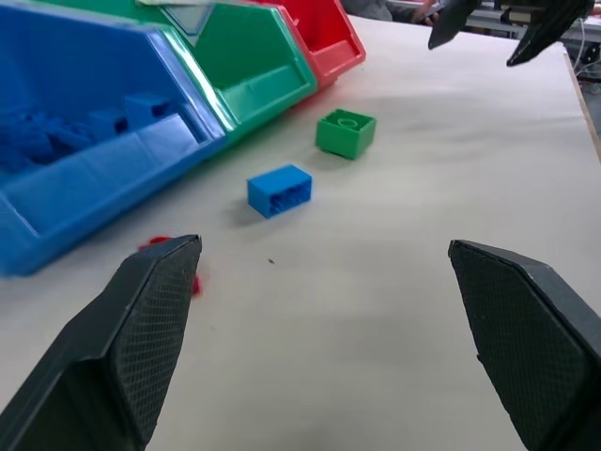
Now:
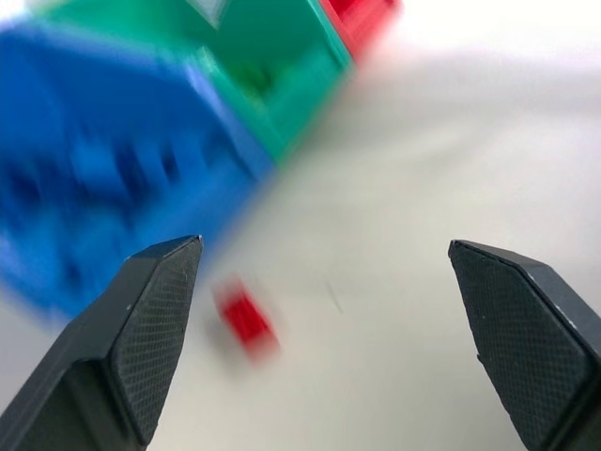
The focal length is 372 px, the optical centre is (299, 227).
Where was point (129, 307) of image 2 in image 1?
on the gripper
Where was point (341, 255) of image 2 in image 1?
[284, 241]
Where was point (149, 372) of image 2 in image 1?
on the gripper
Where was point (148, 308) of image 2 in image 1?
on the gripper
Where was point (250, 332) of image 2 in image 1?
hidden
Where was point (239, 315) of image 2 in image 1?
hidden
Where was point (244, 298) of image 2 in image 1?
hidden
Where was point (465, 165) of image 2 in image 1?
[421, 180]
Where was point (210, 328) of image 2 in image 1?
hidden
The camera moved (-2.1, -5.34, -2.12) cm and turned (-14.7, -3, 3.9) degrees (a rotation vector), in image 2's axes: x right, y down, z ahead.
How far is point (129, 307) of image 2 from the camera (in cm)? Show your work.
Same point in image 1: it moves with the camera, so can't triangulate
Estimated depth ~ 6.3 cm
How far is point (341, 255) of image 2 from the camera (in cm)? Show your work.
Same point in image 1: (284, 241)
Lens distortion: small
Corrected for the turn = (284, 241) rotated by (14.7, 3, -3.9) degrees = (301, 145)
Disparity in y = 145 - 255 = -110 px
Pixels from centre = 145 - 227 = -82 px
Depth = (focal length * move down - pixels from centre * move ahead) / disparity = (372 * (-5.34) - (-82) * (-2.12)) / (-110) = (-1986.48 - 173.84) / (-110) = -2160.32 / (-110) = 19.6 cm
